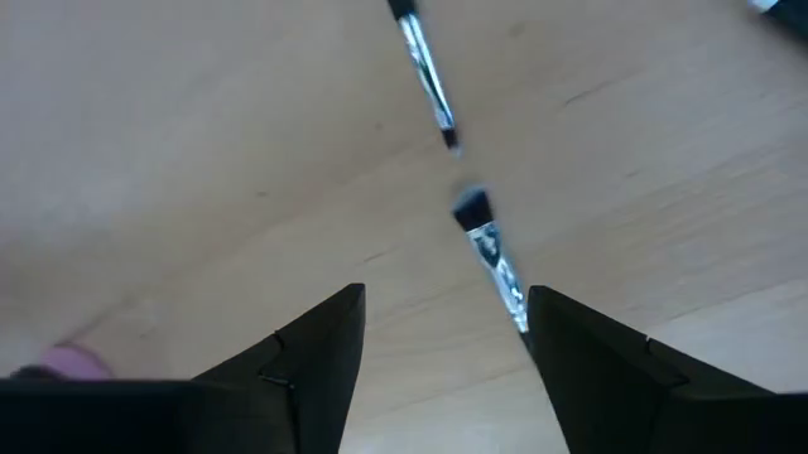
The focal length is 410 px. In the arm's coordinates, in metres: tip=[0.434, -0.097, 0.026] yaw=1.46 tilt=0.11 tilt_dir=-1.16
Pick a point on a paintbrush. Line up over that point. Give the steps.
Paintbrush: at (495, 257)
Spot straight below the gripper: (446, 251)
Error right in the picture ≈ 0.016 m
Error up in the picture ≈ 0.000 m
Picture right, in the arm's axes = (cos(yaw), sin(yaw)) = (cos(1.46), sin(1.46)) = (0.111, 0.994)
Picture up, in the arm's axes = (-sin(yaw), cos(yaw)) = (-0.994, 0.111)
Move = error right × picture right + error up × picture up = 0.016 × (0.111, 0.994) + 0.000 × (-0.994, 0.111) = (0.002, 0.016) m
New position = tip + move = (0.434, -0.097) + (0.002, 0.016) = (0.436, -0.081) m
Length of the move = √(0.002² + 0.016²) = 0.016 m
Lined up before the move (within 0.02 m)? 0.016 < 0.02, so yes
